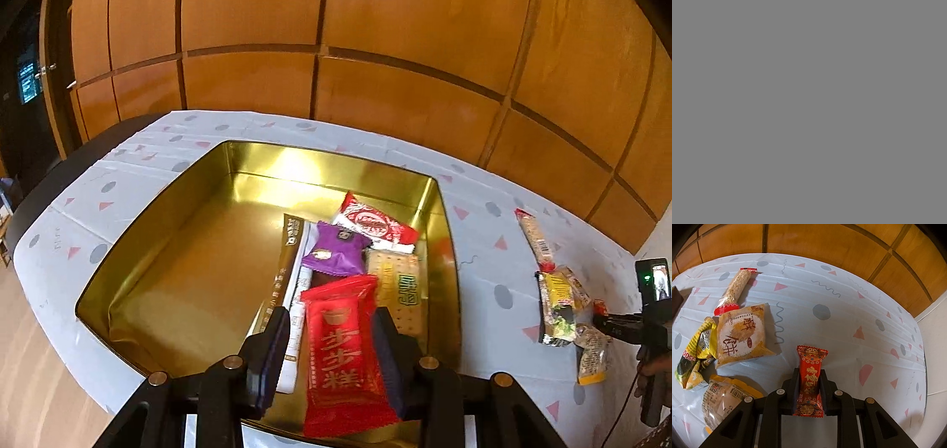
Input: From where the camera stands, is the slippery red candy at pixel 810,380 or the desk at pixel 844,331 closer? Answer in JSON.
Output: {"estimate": "slippery red candy"}
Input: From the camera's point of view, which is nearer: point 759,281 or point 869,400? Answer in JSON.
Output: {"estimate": "point 869,400"}
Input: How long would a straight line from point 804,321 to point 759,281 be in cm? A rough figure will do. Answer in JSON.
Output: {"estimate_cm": 13}
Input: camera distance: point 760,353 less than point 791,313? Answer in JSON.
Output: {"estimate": true}
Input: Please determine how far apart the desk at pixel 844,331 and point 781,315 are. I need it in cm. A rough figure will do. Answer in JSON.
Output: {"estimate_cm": 10}
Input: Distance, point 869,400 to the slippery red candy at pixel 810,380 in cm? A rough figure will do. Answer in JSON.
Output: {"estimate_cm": 6}
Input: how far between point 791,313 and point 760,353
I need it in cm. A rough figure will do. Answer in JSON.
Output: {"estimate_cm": 8}
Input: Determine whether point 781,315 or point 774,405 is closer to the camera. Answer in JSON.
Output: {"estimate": "point 774,405"}
